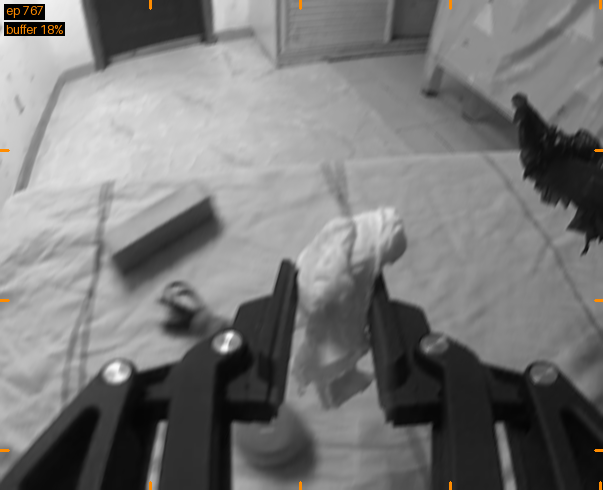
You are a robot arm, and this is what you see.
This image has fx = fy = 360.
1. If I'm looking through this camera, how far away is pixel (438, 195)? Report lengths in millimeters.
Maybe 296 millimetres.
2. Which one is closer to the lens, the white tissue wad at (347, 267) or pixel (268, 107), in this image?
The white tissue wad at (347, 267) sits closer.
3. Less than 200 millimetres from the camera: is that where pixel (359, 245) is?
Yes
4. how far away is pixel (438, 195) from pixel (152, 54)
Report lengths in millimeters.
Just about 2553 millimetres.
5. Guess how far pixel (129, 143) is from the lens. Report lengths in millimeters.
Maybe 1551 millimetres.
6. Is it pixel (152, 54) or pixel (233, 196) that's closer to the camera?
Pixel (233, 196) is closer.
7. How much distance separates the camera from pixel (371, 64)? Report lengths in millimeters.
2030 millimetres from the camera.
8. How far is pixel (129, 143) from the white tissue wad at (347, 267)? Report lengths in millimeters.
The distance is about 1741 millimetres.
